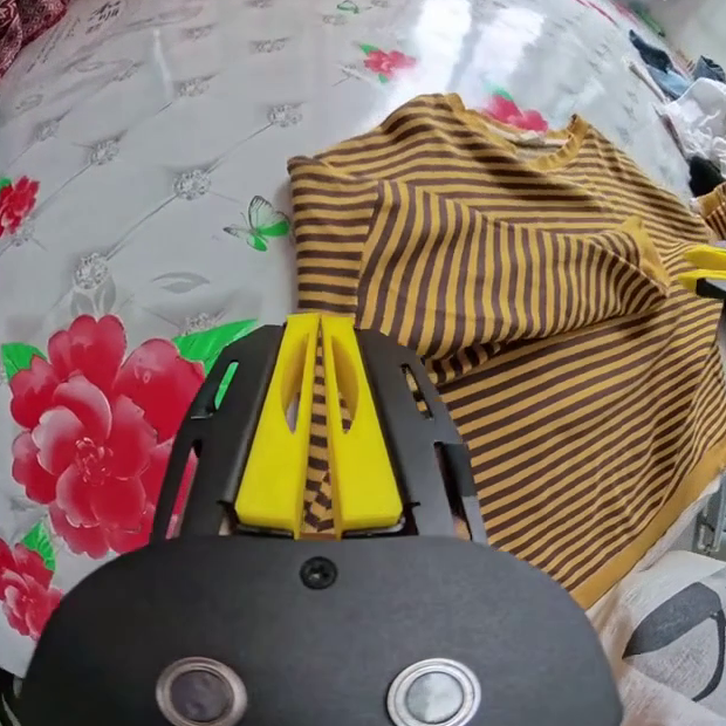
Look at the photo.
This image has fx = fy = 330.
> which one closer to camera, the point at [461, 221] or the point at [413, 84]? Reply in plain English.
The point at [461, 221] is nearer the lens.
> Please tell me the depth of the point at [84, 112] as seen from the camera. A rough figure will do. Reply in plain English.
Roughly 8 in from the viewpoint.
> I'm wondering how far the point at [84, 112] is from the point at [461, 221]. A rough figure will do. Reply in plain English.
I get 16 in.
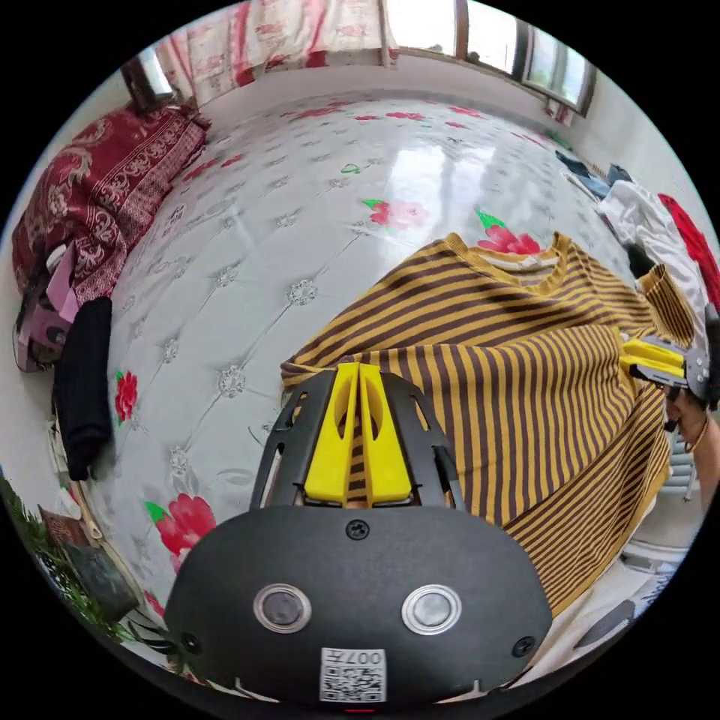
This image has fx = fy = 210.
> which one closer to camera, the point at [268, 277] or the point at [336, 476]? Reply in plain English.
The point at [336, 476] is nearer the lens.
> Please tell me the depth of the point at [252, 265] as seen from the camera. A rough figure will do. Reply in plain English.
Roughly 8 in from the viewpoint.
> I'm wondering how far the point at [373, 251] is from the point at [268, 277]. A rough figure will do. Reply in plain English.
I get 4 in.
